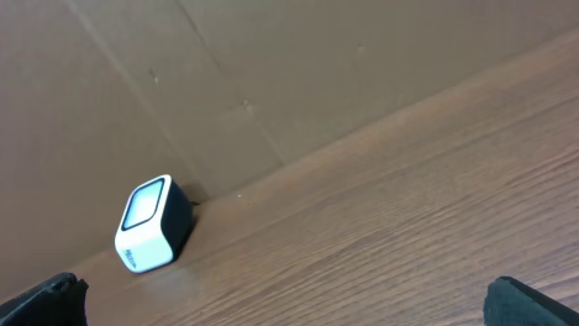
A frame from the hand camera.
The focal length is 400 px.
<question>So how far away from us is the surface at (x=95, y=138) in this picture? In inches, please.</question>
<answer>About 26.6 in</answer>
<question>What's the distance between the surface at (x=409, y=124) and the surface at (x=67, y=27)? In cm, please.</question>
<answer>About 51.8 cm</answer>
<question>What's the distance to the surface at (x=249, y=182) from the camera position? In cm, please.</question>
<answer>About 68.7 cm</answer>
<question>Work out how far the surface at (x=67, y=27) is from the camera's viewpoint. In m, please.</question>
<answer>About 0.585 m</answer>
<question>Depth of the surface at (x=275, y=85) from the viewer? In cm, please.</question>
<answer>About 60.6 cm</answer>
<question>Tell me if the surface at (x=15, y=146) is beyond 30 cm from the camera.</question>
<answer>Yes</answer>
